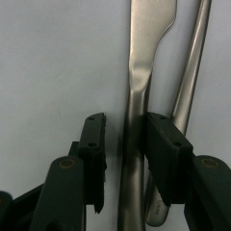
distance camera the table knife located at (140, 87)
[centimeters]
10.4 centimeters, roughly.
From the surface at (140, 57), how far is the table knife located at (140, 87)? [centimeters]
It's about 1.4 centimeters.
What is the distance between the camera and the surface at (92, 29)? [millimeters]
The surface at (92, 29) sits about 100 millimeters away.
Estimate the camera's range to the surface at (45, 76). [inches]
Its depth is about 4.1 inches.
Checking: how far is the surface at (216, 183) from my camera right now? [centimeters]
It's roughly 5.8 centimeters from the lens.
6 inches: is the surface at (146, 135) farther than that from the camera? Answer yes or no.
No
